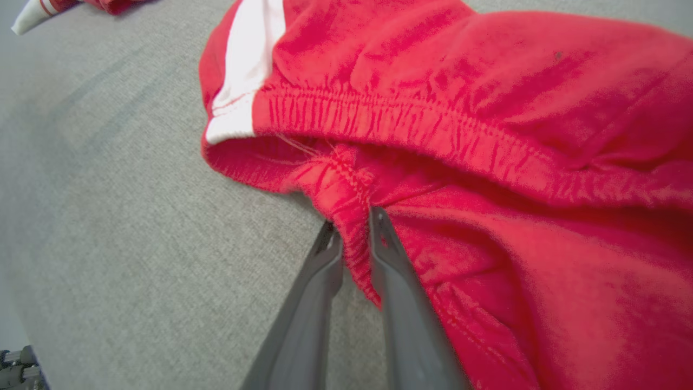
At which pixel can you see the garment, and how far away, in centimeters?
[488,81], 9.0 centimeters

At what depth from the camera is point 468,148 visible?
0.088 m

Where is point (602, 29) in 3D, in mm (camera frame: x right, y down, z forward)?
(85, -55, 84)

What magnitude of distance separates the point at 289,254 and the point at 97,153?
0.142m

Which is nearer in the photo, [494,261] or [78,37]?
[494,261]

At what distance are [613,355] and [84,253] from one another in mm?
210

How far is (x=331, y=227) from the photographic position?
9.4cm

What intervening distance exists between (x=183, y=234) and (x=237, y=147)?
48 mm

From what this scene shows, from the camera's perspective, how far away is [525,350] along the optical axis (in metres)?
0.080

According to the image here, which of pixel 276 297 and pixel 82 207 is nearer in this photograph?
pixel 276 297

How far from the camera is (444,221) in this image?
9.3cm

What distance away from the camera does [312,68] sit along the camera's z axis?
10.6 cm

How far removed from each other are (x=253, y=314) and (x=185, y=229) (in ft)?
0.174

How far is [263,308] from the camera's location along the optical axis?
103mm

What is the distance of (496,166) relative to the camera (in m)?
0.088

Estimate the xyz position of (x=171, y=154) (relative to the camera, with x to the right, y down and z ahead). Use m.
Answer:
(-0.096, -0.022, 0.144)

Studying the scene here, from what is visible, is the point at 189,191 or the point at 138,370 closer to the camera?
the point at 138,370

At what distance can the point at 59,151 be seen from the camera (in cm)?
16.2
